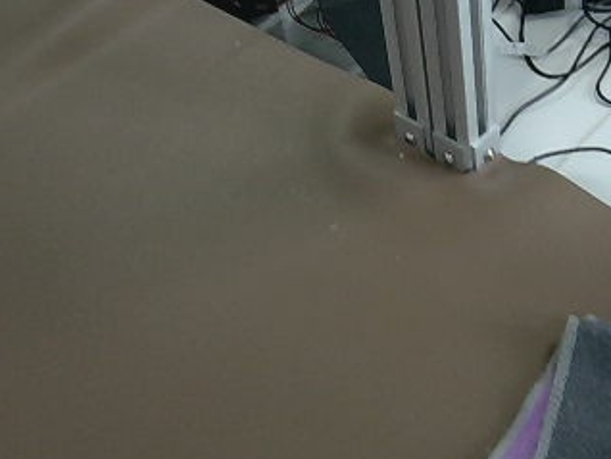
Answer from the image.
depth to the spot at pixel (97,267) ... 57.3 centimeters.
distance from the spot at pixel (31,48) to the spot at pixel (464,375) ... 46.7 centimeters.
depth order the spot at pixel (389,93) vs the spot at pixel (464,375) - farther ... The spot at pixel (389,93).
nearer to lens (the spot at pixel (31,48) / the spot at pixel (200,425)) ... The spot at pixel (200,425).
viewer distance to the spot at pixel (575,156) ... 69.3 centimeters.
